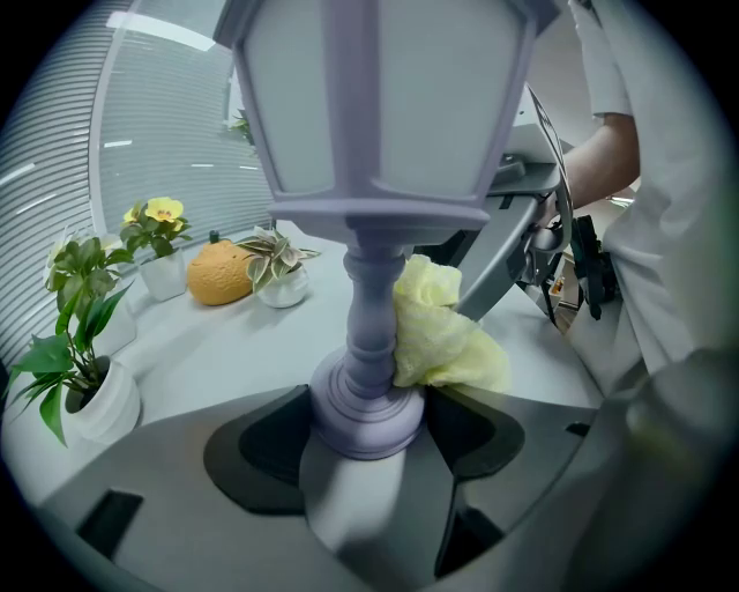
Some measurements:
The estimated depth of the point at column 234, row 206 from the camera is 25.5 in.
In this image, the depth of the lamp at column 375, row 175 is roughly 1.2 in.
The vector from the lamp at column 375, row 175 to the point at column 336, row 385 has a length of 3.4 in.
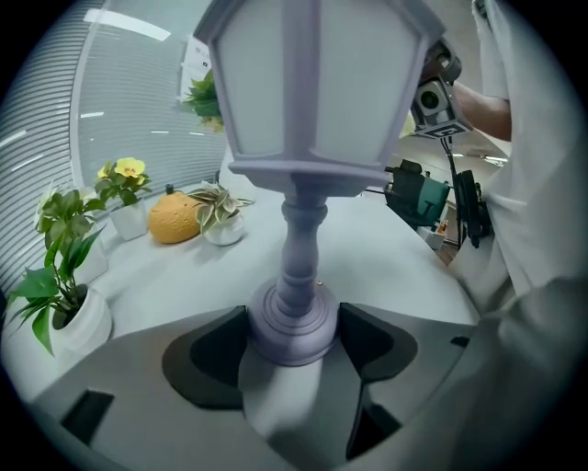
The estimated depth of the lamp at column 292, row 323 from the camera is 3.5 in.
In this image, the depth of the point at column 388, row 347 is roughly 2.1 in.
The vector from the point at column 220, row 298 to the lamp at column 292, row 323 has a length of 2.9 in.
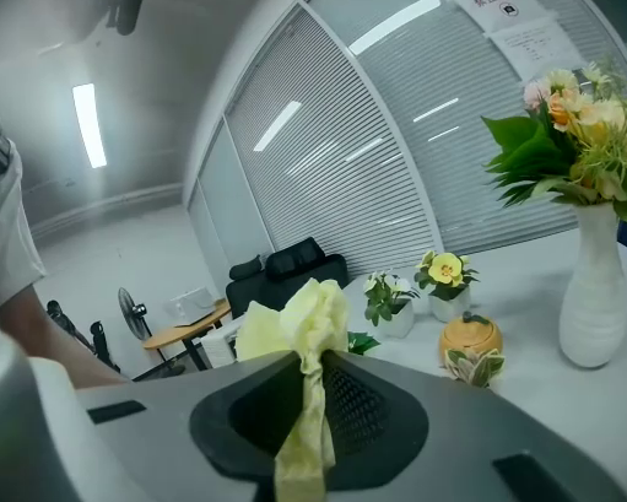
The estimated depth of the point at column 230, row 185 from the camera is 65.9 in.
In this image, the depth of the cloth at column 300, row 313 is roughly 4.3 in.
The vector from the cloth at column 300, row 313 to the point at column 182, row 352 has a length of 140.2 in.
